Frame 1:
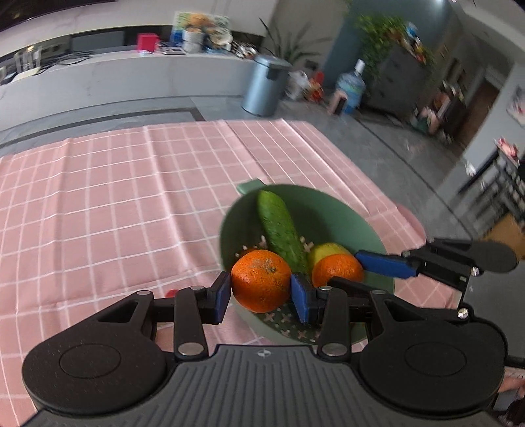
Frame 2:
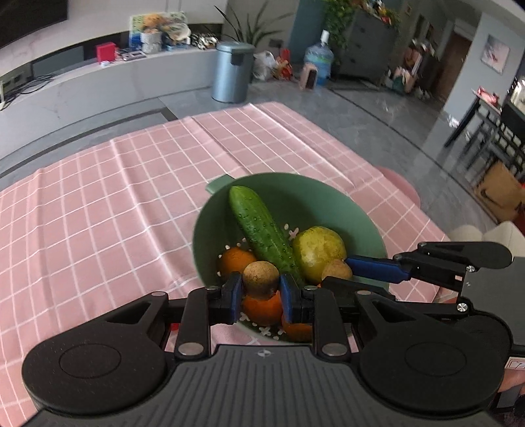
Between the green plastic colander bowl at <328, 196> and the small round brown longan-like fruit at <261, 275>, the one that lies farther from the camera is the green plastic colander bowl.
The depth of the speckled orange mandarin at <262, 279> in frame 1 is 137 mm.
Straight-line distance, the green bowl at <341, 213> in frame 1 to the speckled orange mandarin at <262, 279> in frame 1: 196 mm.
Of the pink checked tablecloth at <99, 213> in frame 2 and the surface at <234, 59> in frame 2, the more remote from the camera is the surface at <234, 59> in frame 2.
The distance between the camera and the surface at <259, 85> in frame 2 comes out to 1761 mm.
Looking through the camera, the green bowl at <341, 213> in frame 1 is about 301 mm away.
